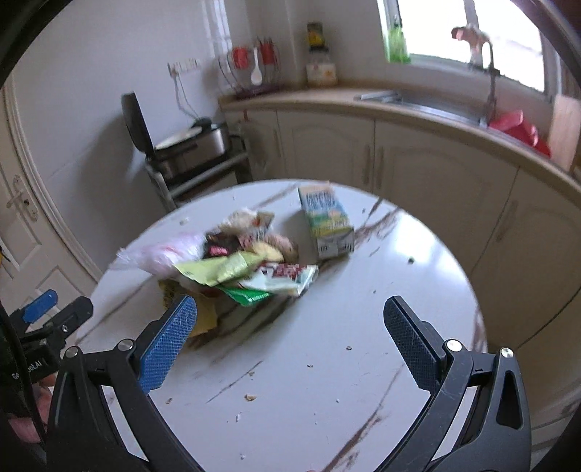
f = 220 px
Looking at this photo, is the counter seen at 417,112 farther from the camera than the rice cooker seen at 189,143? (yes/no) no
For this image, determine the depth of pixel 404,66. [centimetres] 78.5 centimetres
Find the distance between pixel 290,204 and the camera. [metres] 0.389 metres
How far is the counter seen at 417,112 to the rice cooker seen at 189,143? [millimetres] 825 millimetres
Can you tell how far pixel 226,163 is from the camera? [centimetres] 95.8 centimetres
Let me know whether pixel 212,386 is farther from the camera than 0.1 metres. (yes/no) yes
